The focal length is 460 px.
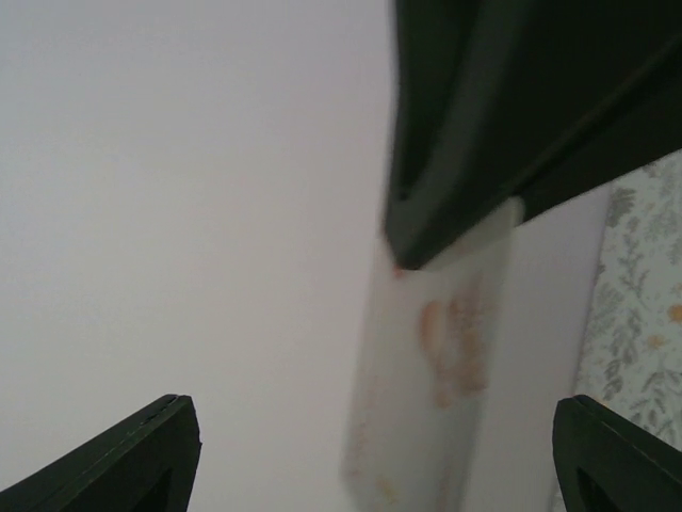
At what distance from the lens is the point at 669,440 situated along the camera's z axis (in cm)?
41.5

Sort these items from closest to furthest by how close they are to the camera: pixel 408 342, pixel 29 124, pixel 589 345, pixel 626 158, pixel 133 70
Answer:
pixel 626 158
pixel 408 342
pixel 29 124
pixel 133 70
pixel 589 345

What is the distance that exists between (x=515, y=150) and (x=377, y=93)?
461mm

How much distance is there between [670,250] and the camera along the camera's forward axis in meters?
0.485

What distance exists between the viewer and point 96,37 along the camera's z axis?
424 mm

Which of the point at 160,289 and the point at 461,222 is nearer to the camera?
the point at 461,222

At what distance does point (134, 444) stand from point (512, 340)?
0.505m

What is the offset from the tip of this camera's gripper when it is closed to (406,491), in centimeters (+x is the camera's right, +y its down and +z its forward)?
(0.7, 1.8, 0.6)

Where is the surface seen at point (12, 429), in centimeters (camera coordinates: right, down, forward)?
(-25.4, 13.4, 37.0)

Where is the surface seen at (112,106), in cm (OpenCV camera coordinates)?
(-20.2, -13.3, 41.9)

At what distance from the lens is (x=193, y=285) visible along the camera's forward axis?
41.6cm

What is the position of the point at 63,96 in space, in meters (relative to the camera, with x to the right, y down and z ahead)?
(-0.240, -0.138, 0.410)

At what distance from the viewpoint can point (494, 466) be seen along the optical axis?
492 millimetres

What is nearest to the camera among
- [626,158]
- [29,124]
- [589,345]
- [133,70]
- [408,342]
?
[626,158]

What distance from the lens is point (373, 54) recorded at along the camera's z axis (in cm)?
50.1

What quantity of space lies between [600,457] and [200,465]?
0.391 meters

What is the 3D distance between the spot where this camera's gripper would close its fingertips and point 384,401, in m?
0.020

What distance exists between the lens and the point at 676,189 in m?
0.506

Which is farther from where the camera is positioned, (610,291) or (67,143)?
(610,291)

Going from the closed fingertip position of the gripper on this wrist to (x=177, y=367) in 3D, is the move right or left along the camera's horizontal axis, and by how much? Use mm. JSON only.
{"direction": "left", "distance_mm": 147}

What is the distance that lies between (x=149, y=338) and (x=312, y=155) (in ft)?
0.742

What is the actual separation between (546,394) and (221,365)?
37.0 cm

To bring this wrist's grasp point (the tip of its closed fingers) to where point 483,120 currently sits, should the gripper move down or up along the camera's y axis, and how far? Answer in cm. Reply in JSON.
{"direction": "up", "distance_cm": 5.3}

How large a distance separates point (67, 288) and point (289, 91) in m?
0.269

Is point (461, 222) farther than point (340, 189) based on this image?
No

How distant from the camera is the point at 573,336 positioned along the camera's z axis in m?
0.551

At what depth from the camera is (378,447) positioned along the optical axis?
0.115 m
